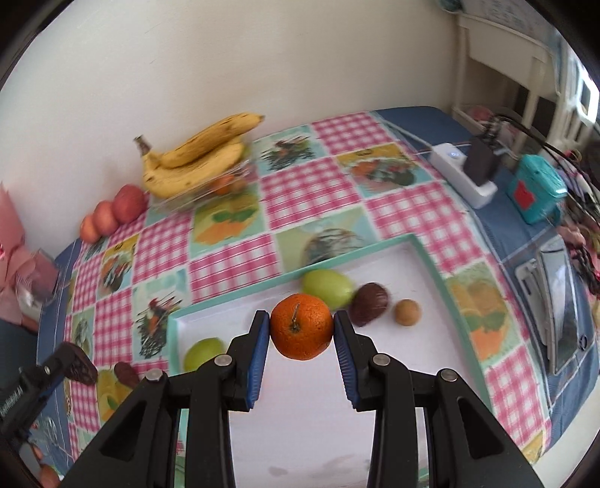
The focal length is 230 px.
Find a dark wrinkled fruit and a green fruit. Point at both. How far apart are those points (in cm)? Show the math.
Dark wrinkled fruit: pixel (371, 298), depth ~ 19.6 cm
Green fruit: pixel (328, 285), depth ~ 20.6 cm
Difference in the image plane ~ 4.0 cm
Depth difference = 20.6 - 19.6 = 1.0 cm
Straight-line distance = sqrt(difference in the image plane**2 + depth difference**2) = sqrt(4.0**2 + 1.0**2) = 4.1 cm
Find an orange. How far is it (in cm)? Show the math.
Position in the image: (300, 319)
Edges: (301, 293), (301, 360)
Size in the image = 360 - 293 = 67 px
Real size ~ 3.5 cm
Distance = focal length * real size / size in the image = 230 * 3.5 / 67 = 12.0 cm
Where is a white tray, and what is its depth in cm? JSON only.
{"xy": [303, 436], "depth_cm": 17.0}
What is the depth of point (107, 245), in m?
0.375
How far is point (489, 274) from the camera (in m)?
0.206
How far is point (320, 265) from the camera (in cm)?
22.7
